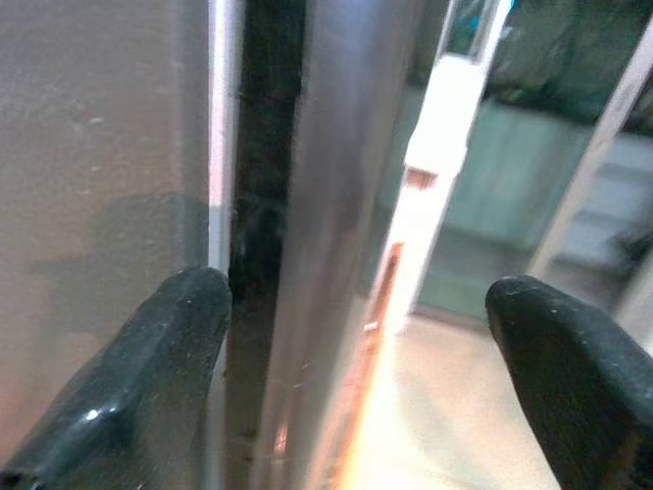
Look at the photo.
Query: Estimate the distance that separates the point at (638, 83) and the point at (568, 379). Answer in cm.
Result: I get 128.0 cm.
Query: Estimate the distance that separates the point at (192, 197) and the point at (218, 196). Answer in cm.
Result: I get 1.0 cm.
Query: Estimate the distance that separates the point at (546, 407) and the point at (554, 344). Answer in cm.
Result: I get 1.2 cm.
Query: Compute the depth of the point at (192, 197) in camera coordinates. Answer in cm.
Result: I'd say 11.1 cm.
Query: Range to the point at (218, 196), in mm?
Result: I'd estimate 106 mm.
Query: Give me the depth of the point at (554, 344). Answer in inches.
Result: The depth is 3.0 in.
